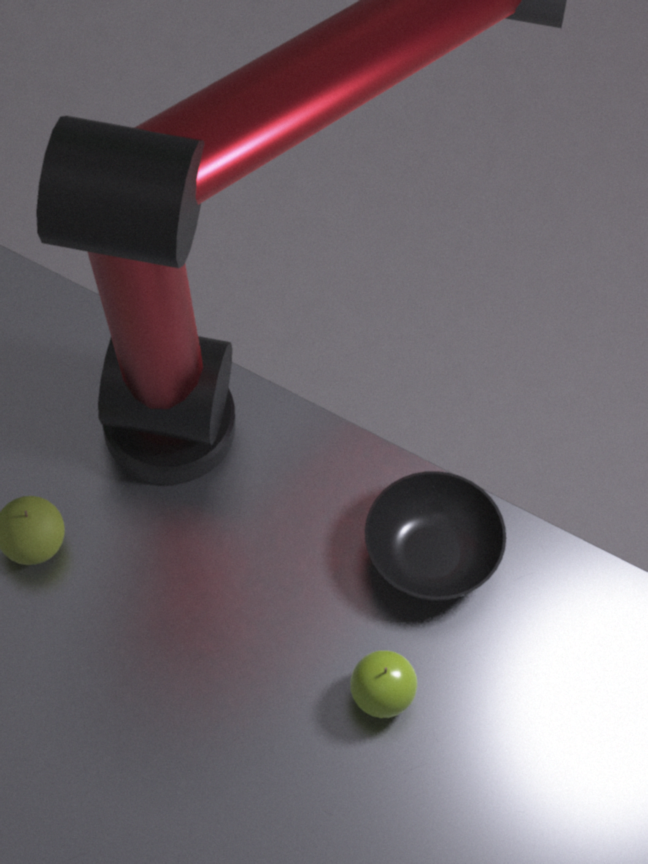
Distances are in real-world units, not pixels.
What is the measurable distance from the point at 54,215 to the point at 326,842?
671mm

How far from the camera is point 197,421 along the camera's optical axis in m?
2.03

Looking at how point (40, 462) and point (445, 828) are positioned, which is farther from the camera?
point (40, 462)

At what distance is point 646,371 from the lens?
304.3 centimetres

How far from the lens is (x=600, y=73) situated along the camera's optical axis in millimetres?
3296

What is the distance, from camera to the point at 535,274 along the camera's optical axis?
3.12 metres

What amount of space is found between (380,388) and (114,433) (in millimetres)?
956

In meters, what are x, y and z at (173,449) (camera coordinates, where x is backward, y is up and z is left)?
(-2.103, -0.017, 0.150)

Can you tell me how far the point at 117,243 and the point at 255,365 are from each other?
4.597 feet

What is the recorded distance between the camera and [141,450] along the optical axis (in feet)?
6.89

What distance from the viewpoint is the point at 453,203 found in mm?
3173

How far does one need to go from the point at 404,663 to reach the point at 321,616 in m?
0.12

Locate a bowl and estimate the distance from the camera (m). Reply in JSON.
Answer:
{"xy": [435, 535], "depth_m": 2.100}

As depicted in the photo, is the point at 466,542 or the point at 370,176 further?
the point at 370,176

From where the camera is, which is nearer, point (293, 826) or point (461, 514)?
point (293, 826)

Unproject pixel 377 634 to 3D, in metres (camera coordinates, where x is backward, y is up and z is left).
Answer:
(-2.052, -0.196, -0.052)

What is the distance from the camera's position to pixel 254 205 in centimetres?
316.2

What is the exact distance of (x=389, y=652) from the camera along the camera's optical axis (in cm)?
199.1
